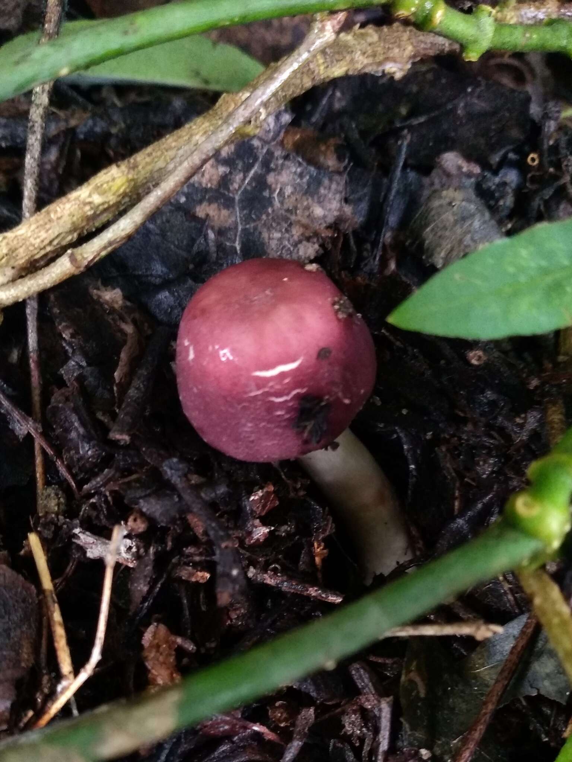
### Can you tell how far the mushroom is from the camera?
187 mm

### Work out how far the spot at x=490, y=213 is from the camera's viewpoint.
230 mm

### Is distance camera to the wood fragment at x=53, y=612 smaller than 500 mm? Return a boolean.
true

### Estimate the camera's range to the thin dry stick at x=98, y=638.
186 mm

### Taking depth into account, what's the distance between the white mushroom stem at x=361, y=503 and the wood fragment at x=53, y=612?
72 mm

